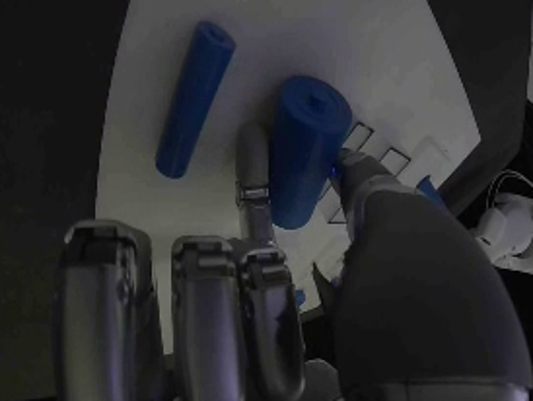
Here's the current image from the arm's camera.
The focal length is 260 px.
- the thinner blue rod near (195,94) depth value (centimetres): 8
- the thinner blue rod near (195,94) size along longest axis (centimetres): 5
